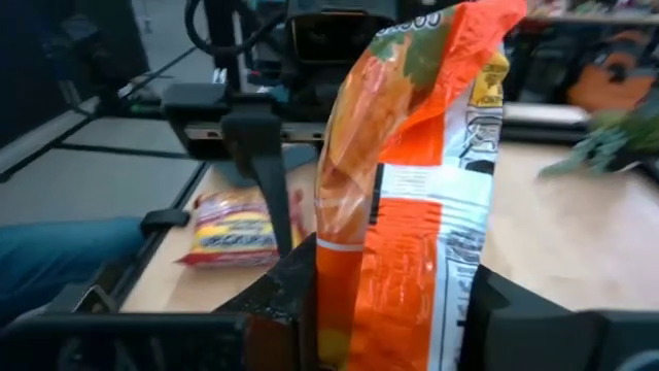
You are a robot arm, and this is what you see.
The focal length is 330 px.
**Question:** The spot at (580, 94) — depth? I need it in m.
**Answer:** 2.528

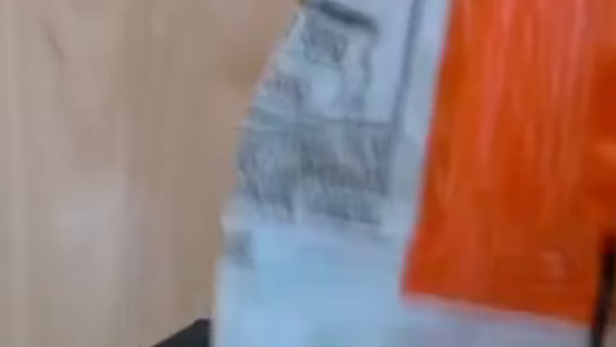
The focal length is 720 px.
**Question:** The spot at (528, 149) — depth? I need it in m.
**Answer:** 0.066

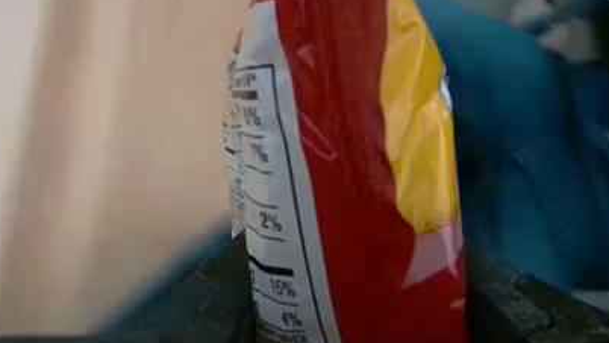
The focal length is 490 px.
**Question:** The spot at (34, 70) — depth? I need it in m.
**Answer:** 0.268

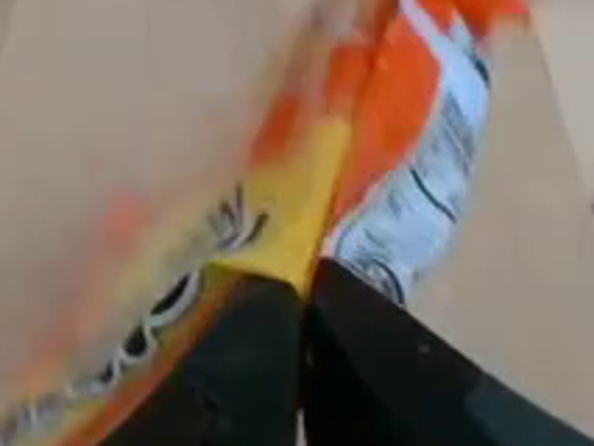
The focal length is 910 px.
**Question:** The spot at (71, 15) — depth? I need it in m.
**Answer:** 0.304

